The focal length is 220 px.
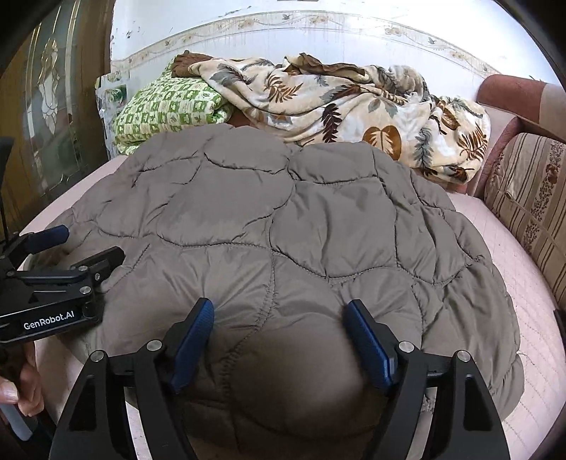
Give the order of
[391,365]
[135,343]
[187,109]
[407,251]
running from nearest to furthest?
[391,365]
[135,343]
[407,251]
[187,109]

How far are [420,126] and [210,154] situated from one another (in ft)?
1.795

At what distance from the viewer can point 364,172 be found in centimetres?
19.1

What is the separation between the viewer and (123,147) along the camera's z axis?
626 mm

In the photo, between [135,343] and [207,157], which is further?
[207,157]

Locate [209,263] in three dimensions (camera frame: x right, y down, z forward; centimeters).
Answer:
(-4.3, 1.2, 12.8)

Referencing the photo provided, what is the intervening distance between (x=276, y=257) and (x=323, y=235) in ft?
0.112

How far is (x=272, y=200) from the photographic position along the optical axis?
6.40 inches

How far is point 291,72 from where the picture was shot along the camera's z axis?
0.583 metres

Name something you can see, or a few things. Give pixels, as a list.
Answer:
- striped cushion [531,191]

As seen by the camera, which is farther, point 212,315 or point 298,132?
point 298,132

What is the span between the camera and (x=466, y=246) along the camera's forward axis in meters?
0.152

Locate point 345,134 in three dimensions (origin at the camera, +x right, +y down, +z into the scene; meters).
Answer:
(0.175, -0.288, 0.505)

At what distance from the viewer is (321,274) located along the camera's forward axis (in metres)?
0.126

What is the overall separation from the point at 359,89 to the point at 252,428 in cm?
69.7

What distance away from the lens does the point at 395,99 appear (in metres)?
0.504

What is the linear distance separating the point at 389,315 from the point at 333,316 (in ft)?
0.103

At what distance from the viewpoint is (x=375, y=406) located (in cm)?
6.7
